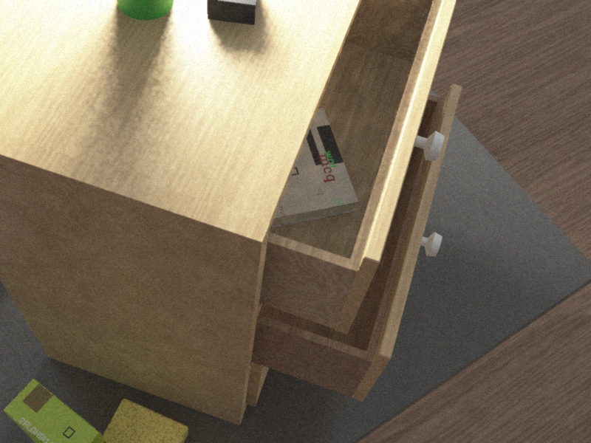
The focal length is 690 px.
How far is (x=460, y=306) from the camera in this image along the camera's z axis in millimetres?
1014

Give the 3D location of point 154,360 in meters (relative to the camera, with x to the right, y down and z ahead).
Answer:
(-0.158, 0.156, 0.776)

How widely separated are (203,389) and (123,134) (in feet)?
1.327

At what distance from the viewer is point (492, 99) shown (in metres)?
2.488

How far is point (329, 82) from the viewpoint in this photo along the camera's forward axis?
2.477ft

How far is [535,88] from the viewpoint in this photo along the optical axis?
2535 millimetres

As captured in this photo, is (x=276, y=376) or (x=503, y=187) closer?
(x=276, y=376)

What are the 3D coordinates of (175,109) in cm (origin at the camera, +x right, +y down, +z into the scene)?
(-8.9, -8.3, 51.7)

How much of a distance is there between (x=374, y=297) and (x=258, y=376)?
160mm

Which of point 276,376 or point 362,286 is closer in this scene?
point 362,286

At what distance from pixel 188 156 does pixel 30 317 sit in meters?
0.402

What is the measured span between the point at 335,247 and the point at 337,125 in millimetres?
145

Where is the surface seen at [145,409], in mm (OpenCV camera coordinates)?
(-187, 234, 864)

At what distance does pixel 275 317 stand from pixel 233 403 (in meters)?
0.123

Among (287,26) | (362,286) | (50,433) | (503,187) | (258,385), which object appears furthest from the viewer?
(503,187)

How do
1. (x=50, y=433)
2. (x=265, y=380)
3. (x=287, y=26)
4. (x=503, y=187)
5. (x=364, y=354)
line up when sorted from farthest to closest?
1. (x=503, y=187)
2. (x=265, y=380)
3. (x=50, y=433)
4. (x=364, y=354)
5. (x=287, y=26)

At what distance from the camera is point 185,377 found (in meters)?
0.794

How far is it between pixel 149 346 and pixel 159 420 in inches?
6.50

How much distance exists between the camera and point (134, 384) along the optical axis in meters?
0.893

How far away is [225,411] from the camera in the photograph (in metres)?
0.862

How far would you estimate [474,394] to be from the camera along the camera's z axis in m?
1.929

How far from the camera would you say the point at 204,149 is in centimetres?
50.1
